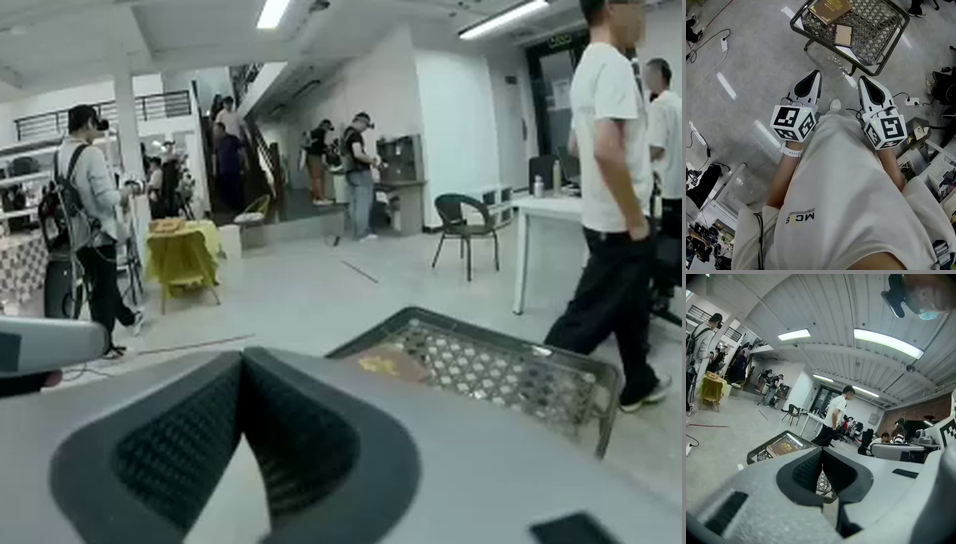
(1) If I'm looking through this camera, how far away is point (286, 258)?
A. 49.8 ft
B. 12.0 ft
C. 24.4 ft
D. 101.5 ft
Solution: B
(2) What is the depth value of point (203, 345)?
A. 6.4 ft
B. 28.4 ft
C. 59.9 ft
D. 13.4 ft
Solution: A
(3) point (268, 278) vs point (382, 231), which is further away
A. point (268, 278)
B. point (382, 231)
Solution: B
(4) Point (501, 230) is how far from the camera?
A. 12.9 ft
B. 6.5 ft
Solution: A
